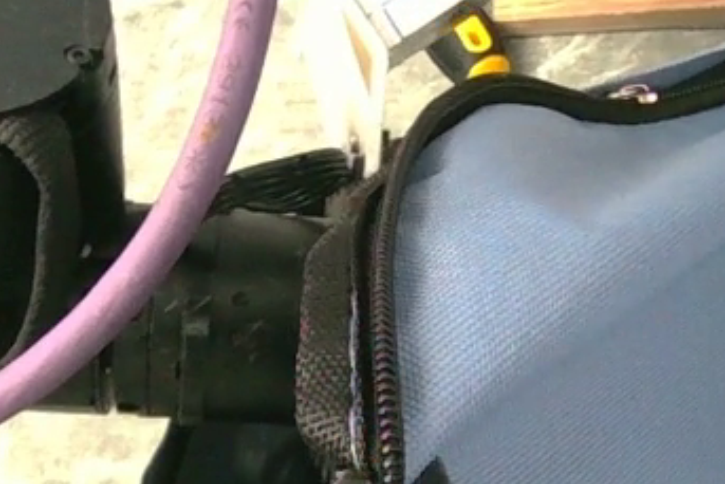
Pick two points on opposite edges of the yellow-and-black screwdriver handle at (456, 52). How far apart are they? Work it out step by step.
Real size ≈ 3.0 cm
Endpoints: (431, 61), (500, 38)
Size in pixels = √((500 - 431)² + (61 - 38)²) = 73 px
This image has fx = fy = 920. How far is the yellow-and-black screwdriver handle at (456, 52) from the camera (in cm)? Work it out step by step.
Depth = focal length × real size / size in pixels = 920 × 3.0 / 73 = 37.8 cm
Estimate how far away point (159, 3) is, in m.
0.489
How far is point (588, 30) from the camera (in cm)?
39.3
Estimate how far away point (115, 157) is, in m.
0.179
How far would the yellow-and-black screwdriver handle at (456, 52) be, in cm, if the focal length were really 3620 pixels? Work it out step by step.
Depth = focal length × real size / size in pixels = 3620 × 3.0 / 73 = 148.8 cm
